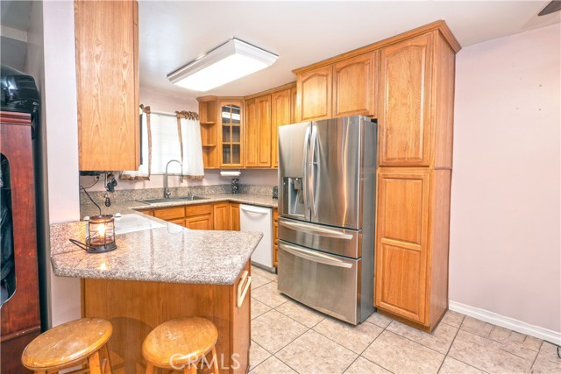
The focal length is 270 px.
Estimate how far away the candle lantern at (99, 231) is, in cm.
128.0
